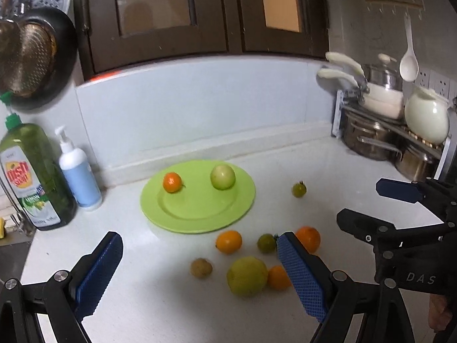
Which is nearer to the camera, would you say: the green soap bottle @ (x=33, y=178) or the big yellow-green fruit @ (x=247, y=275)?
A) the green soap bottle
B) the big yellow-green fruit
B
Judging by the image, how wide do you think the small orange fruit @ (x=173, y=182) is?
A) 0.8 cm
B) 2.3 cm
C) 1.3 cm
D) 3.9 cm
D
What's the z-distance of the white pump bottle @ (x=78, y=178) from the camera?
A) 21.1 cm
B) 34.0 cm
B
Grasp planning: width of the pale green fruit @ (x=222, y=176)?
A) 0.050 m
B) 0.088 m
A
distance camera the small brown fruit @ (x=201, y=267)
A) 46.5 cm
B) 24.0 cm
B
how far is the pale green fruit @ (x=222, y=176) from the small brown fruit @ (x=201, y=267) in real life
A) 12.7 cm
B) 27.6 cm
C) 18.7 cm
C
